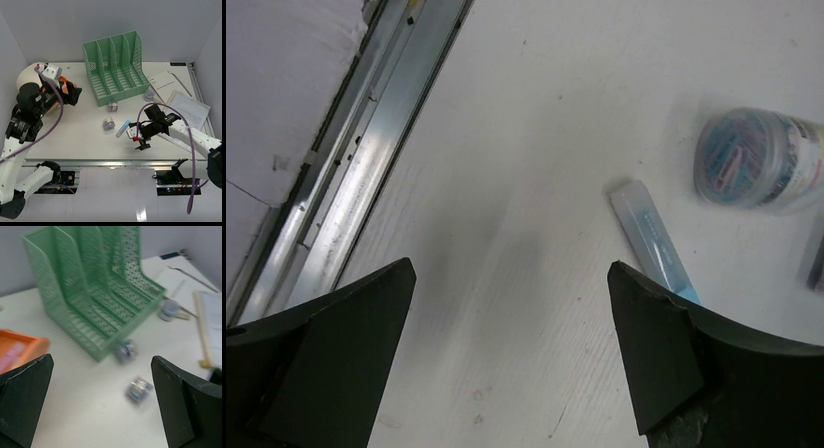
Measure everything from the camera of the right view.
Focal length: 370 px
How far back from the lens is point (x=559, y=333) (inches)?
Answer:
Estimated at 9.0 in.
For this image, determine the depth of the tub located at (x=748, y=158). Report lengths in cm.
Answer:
It's 20.1 cm away.
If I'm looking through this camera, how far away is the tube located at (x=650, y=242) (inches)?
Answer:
The tube located at (x=650, y=242) sits about 8.9 in away.
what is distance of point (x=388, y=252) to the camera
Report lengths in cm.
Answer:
Roughly 20.7 cm.
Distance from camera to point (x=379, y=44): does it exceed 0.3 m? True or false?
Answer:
False.
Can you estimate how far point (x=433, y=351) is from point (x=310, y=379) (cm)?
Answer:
Close to 13.9 cm.
